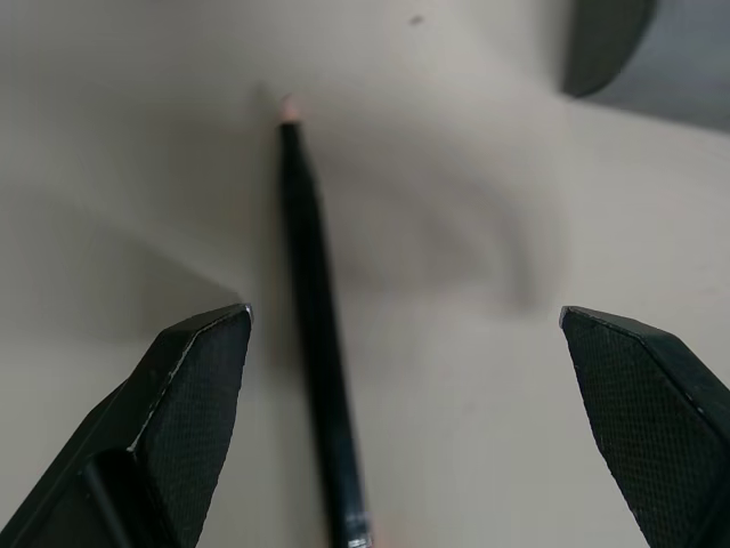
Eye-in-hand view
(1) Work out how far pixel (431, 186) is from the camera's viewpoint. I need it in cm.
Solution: 11.0
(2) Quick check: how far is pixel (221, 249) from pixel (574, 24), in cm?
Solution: 10.6
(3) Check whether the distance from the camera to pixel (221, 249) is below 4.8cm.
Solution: No
